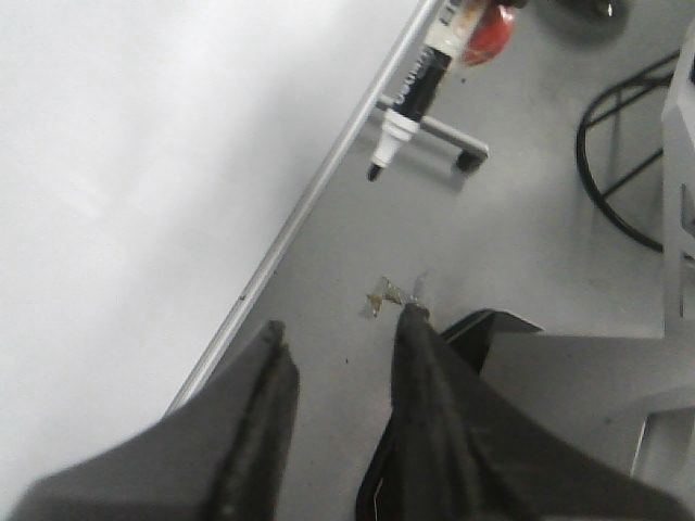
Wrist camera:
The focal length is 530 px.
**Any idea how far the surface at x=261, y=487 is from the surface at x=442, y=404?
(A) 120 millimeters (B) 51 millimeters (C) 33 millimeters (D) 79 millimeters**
C

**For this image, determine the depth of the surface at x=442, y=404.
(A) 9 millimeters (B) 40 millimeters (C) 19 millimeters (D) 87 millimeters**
D

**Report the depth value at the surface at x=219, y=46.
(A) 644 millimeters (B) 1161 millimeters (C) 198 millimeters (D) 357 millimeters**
D

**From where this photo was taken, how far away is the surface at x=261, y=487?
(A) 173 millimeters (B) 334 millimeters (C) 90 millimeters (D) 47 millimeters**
C

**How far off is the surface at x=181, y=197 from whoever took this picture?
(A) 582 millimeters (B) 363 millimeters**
B

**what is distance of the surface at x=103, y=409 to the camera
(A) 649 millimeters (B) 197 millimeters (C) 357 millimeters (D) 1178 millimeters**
C

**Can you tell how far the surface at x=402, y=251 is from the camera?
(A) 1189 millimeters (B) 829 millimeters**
A

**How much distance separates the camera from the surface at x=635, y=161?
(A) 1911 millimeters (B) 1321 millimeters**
B

